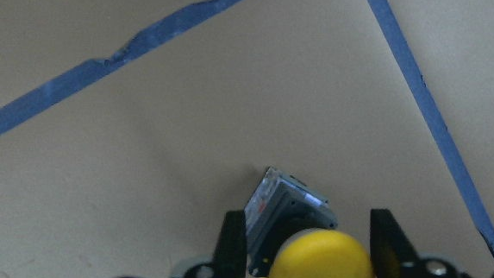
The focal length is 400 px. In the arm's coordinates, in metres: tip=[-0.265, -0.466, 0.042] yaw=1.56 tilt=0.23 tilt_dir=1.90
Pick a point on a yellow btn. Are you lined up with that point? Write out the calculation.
Yellow btn: at (321, 266)
Going straight down, the gripper lands at: (307, 232)
Error right in the image ≈ -0.002 m
Error up in the image ≈ -0.002 m
Image right, in the arm's axes = (cos(yaw), sin(yaw)) = (cos(1.56), sin(1.56)) = (0.011, 1.000)
Image up, in the arm's axes = (-sin(yaw), cos(yaw)) = (-1.000, 0.011)
Move = error right × image right + error up × image up = -0.002 × (0.011, 1.000) + (-0.002) × (-1.000, 0.011) = (0.002, -0.002) m
New position = tip + move = (-0.265, -0.466) + (0.002, -0.002) = (-0.263, -0.468) m
Distance to move = √(0.002² + (-0.002)²) = 0.003 m
Lined up (within 0.02 m)? 0.003 < 0.02, so yes
